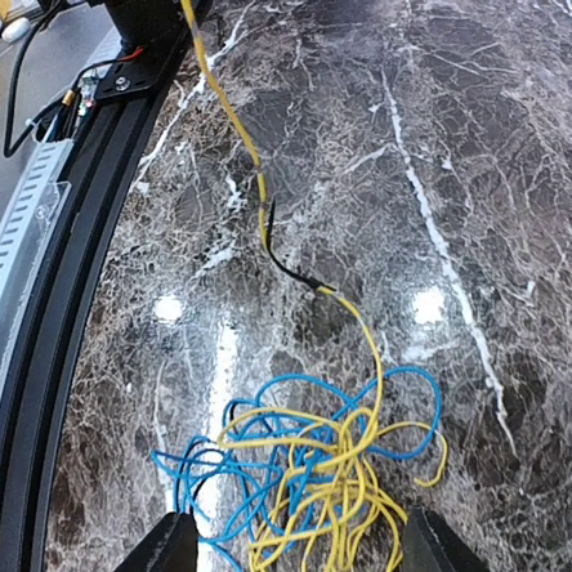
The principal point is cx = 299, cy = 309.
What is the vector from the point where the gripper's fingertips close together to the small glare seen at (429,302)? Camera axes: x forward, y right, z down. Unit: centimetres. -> [12.7, 6.7, -5.6]
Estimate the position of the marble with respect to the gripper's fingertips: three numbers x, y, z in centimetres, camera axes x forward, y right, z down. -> [16.8, 10.0, -15.9]
